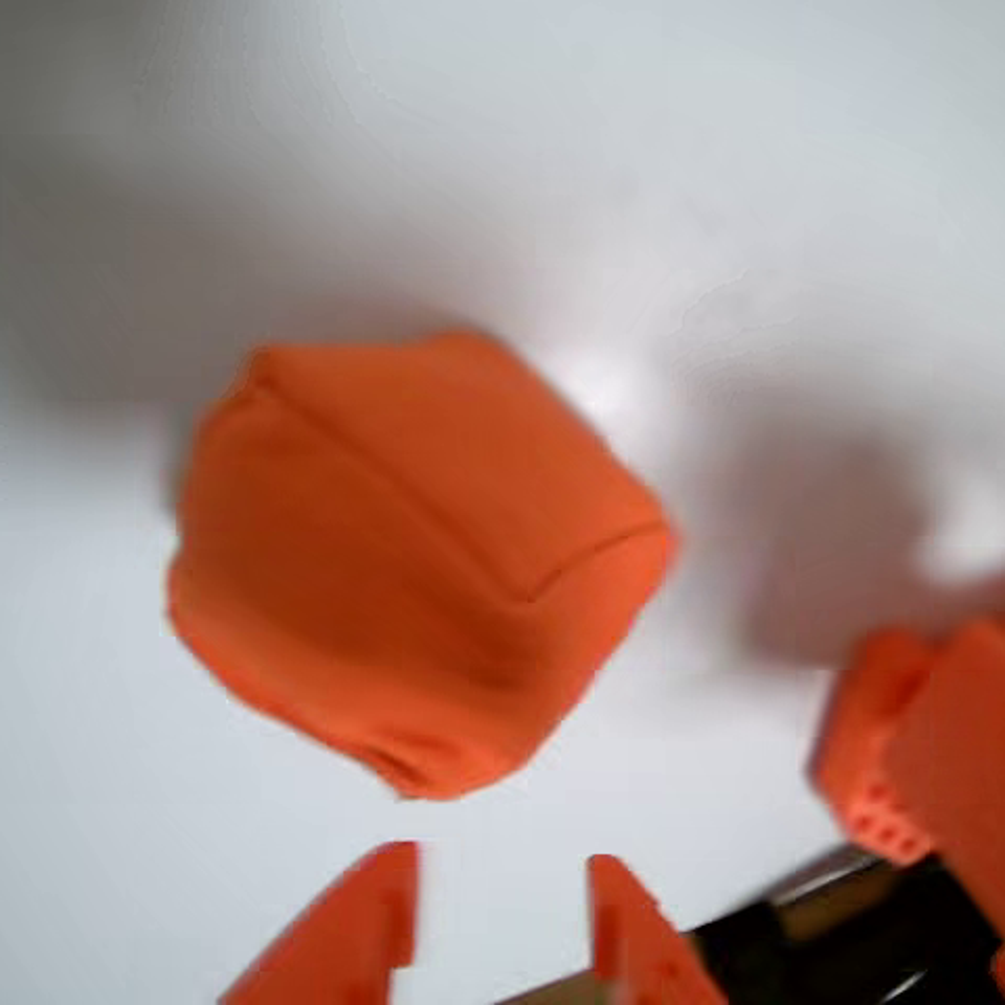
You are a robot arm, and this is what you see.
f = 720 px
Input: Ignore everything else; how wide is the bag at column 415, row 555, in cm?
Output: I'd say 7.3 cm.
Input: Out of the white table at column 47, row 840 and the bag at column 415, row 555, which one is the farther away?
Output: The white table is more distant.
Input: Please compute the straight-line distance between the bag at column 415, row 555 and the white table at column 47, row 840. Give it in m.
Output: 0.161 m or so.
